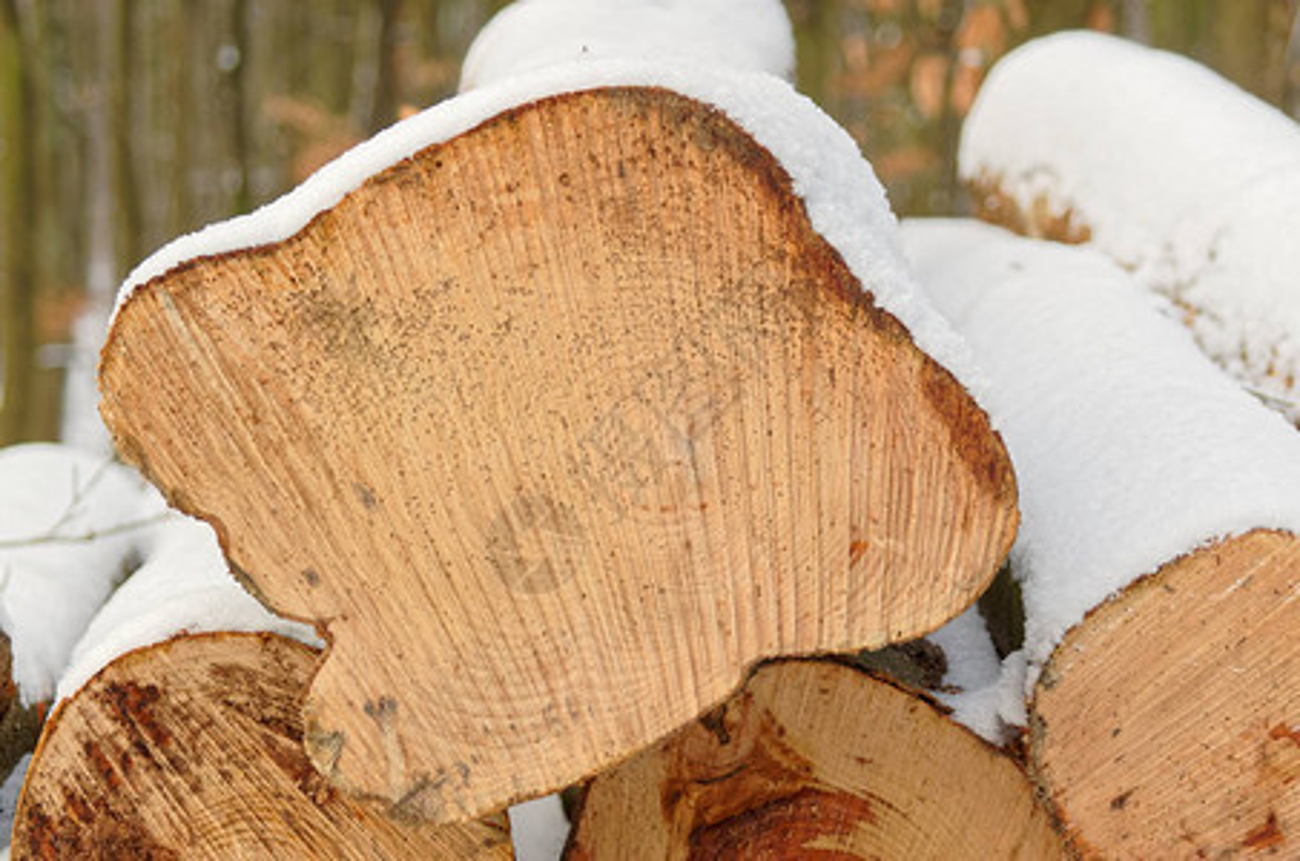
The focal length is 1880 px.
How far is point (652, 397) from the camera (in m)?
1.111
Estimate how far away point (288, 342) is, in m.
1.110
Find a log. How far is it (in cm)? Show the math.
Location: (566, 426)
Edge pixels: (127, 452), (971, 400)
Apparent span = sqrt((971 - 127)**2 + (452 - 400)**2) = 846 px
True span ~ 50.0 cm
Distance = focal length * true span / apparent span = 1880 * 50.0 / 846 = 111.1 cm
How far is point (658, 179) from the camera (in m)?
1.070
